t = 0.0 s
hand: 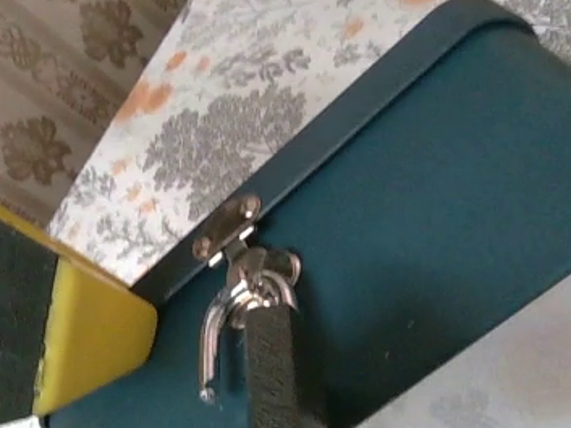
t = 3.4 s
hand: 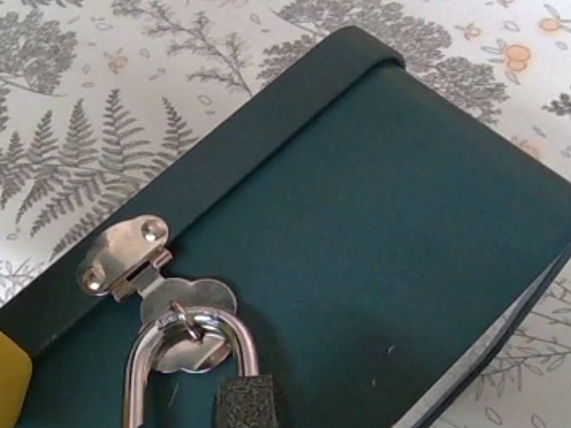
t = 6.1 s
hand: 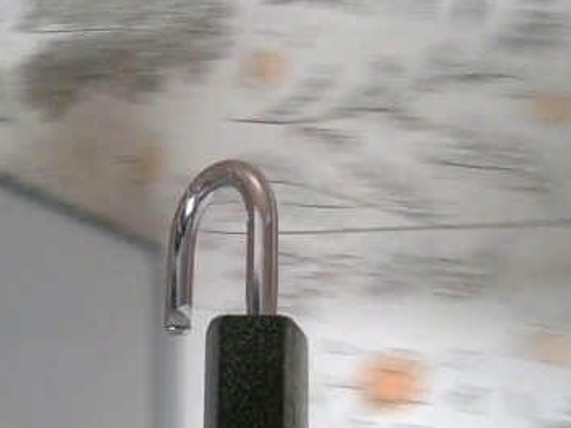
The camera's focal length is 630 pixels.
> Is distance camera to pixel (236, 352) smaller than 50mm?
no
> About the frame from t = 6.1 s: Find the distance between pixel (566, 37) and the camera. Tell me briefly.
Pixel (566, 37) appears at a camera distance of 216mm.
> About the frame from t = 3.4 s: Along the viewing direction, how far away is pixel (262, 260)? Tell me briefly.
Pixel (262, 260) appears at a camera distance of 134mm.
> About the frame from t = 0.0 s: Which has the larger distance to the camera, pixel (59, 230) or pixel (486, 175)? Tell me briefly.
Out of pixel (59, 230) and pixel (486, 175), the one further from the camera is pixel (59, 230).
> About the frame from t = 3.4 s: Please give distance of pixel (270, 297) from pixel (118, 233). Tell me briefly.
The estimated distance from pixel (118, 233) to pixel (270, 297) is 36mm.
